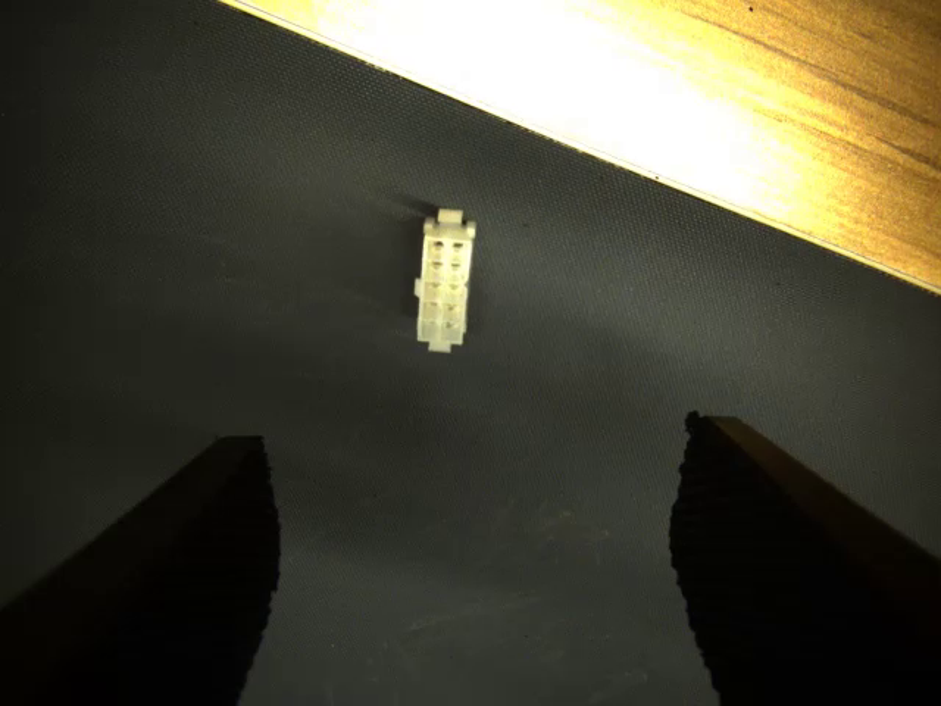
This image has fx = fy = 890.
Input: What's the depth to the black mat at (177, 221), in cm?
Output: 18.2
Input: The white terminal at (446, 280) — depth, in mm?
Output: 180
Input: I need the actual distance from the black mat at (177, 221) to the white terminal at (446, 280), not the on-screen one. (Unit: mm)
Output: 56
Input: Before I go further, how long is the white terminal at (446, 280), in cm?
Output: 2.9
